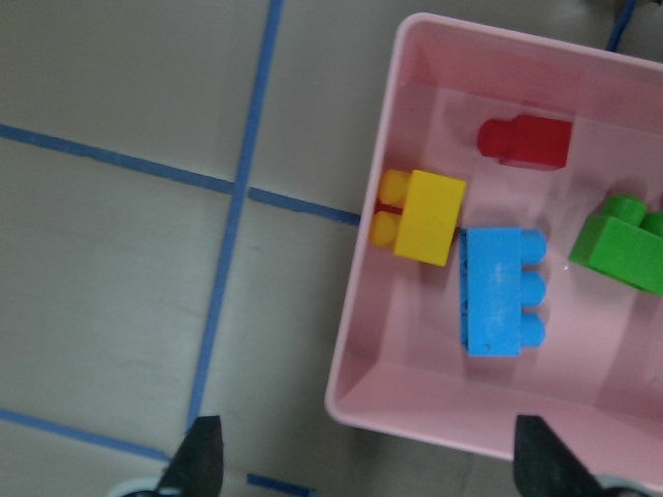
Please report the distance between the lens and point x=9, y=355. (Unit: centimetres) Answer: 40.3
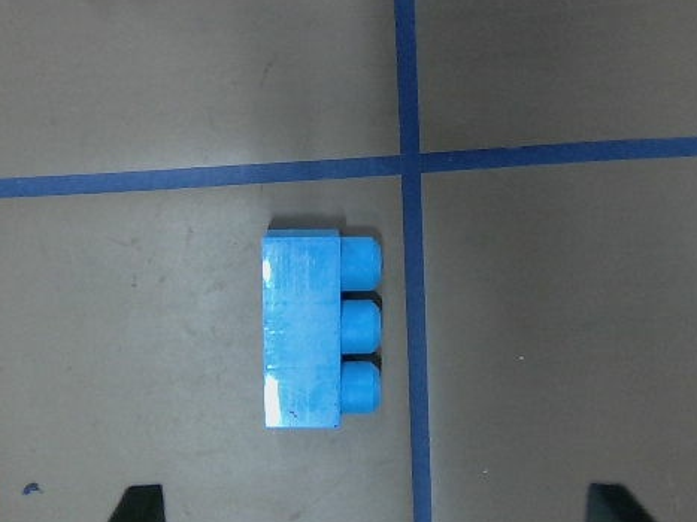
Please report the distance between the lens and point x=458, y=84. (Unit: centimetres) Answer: 34.5
